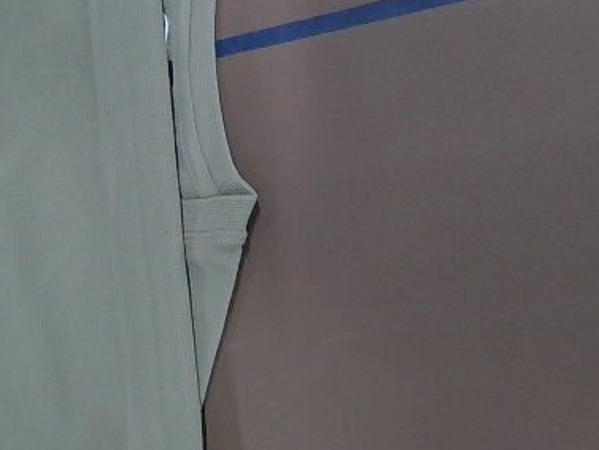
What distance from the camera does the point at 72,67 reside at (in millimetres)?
433

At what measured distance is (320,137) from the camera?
37.1cm

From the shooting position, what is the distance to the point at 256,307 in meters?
0.372

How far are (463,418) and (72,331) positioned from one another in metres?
0.219

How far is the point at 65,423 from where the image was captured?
404 mm

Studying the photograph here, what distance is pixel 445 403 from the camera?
331 millimetres

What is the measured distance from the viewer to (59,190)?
1.395ft

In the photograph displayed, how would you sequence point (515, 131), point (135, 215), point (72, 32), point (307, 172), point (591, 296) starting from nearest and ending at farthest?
point (591, 296), point (515, 131), point (307, 172), point (135, 215), point (72, 32)

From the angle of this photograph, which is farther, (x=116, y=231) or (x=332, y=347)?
(x=116, y=231)

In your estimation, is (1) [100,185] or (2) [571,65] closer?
(2) [571,65]

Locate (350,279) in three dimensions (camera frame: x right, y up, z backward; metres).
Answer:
(0.025, -0.026, -0.355)

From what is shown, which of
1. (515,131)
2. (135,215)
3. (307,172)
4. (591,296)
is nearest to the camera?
(591,296)

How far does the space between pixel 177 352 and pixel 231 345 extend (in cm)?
2.8

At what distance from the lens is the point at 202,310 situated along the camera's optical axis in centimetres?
38.0

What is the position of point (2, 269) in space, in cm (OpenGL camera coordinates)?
(-17.4, -2.6, -43.4)

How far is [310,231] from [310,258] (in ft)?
0.044

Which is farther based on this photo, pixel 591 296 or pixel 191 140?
pixel 191 140

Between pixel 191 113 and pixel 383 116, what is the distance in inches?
4.19

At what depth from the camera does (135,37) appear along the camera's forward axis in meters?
0.413

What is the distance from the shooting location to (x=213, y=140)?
39.1 cm

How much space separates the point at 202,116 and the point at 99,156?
67 mm

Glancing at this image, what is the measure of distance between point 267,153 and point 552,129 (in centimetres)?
14.0

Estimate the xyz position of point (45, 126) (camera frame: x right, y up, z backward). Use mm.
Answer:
(-148, 57, -435)
